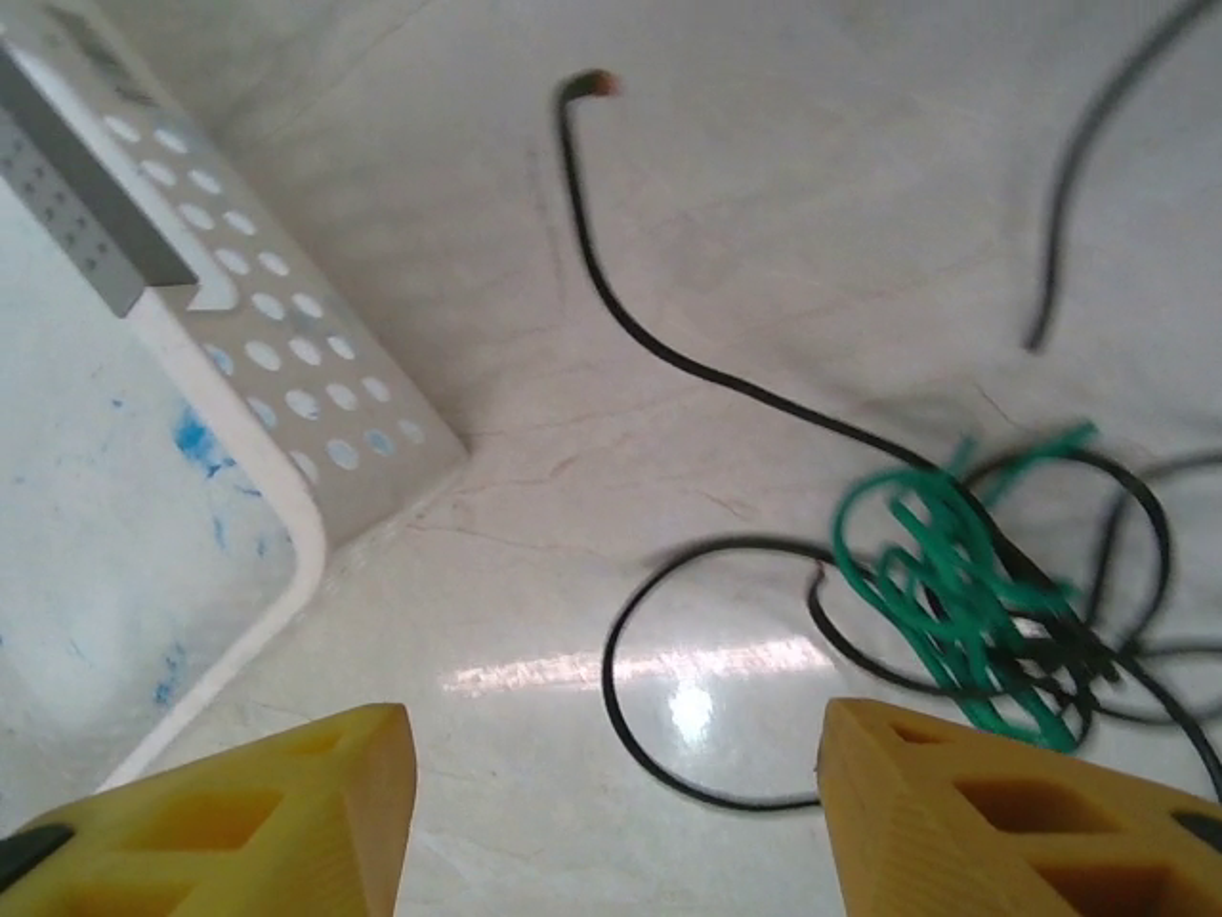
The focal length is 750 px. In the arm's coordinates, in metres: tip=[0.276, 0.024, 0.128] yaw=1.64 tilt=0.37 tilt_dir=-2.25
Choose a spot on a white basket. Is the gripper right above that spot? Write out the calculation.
White basket: pixel (281, 371)
Spot straight below the gripper: (731, 501)
Error right in the picture ≈ -0.096 m
Error up in the picture ≈ 0.039 m
Picture right, in the arm's axes = (cos(yaw), sin(yaw)) = (cos(1.64), sin(1.64)) = (-0.069, 0.998)
Picture up, in the arm's axes = (-sin(yaw), cos(yaw)) = (-0.998, -0.069)
Move = error right × picture right + error up × picture up = -0.096 × (-0.069, 0.998) + 0.039 × (-0.998, -0.069) = (-0.032, -0.098) m
Goal = tip + move = (0.276, 0.024) + (-0.032, -0.098) = (0.244, -0.074) m
Distance to move = √((-0.032)² + (-0.098)²) = 0.103 m
Lined up (within 0.02 m)? 0.103 ≥ 0.02, so no
